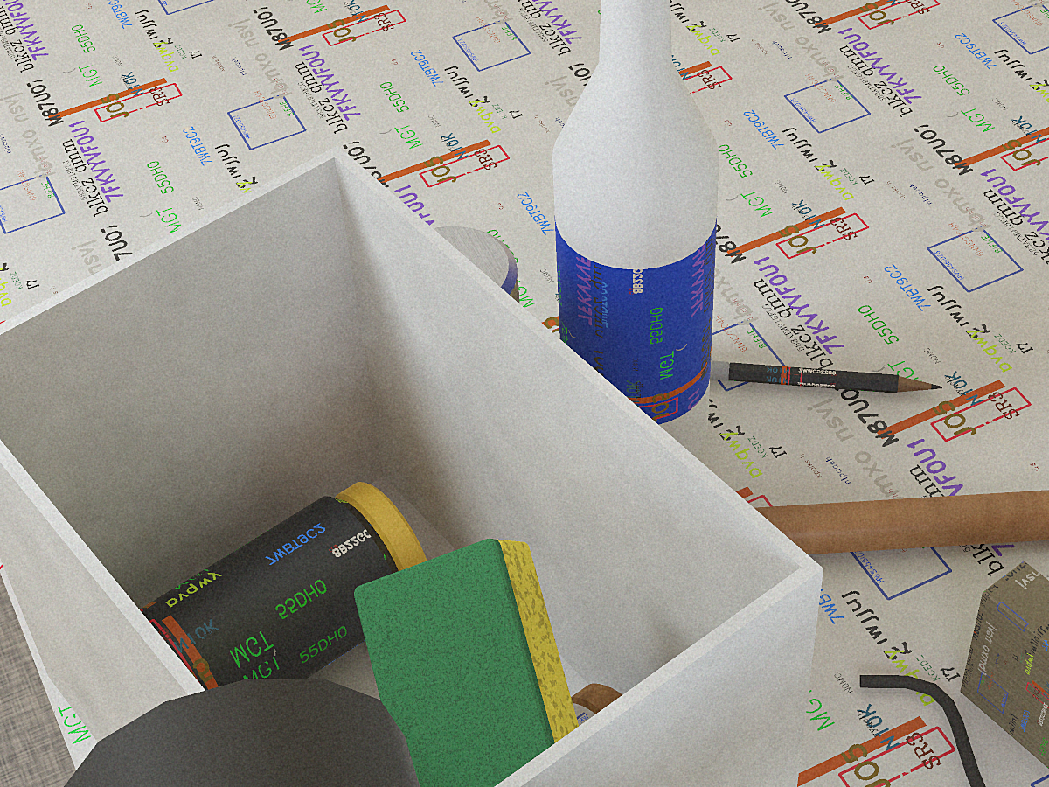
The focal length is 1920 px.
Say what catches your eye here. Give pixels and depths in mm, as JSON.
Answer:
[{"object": "pencil", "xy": [816, 378], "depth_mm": 1018}]

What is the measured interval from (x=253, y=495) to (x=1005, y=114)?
20.89 inches

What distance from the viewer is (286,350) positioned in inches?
34.86

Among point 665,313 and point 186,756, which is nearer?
point 186,756

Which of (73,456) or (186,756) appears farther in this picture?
(73,456)

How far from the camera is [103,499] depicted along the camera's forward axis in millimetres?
865

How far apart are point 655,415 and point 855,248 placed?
20.9 centimetres

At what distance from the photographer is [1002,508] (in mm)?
933

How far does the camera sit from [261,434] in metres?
0.91

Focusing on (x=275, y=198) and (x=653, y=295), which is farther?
(x=653, y=295)

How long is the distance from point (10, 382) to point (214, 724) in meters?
0.45

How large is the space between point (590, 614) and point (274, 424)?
179mm

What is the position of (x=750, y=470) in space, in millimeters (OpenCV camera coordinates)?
(116, 40, 988)

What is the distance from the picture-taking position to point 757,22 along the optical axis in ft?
4.06

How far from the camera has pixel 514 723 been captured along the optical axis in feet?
2.39

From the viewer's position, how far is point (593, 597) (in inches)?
33.20

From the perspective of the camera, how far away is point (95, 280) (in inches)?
30.96

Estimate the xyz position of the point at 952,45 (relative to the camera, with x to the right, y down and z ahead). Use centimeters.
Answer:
(27.0, -21.9, 121.2)
